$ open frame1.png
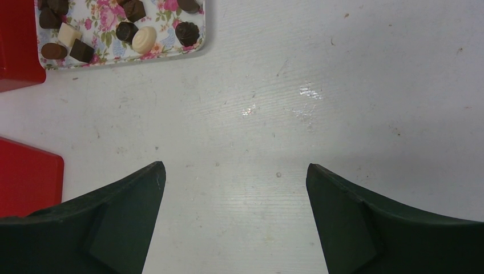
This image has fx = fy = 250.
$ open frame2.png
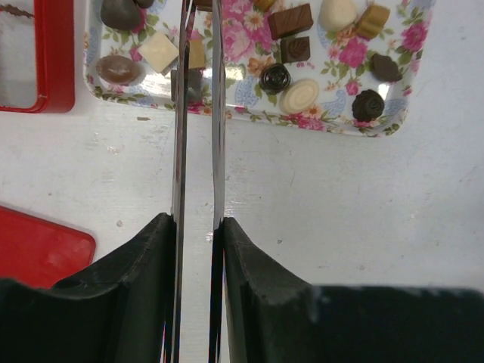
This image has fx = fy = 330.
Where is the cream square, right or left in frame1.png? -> left
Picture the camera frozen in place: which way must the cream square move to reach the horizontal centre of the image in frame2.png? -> right
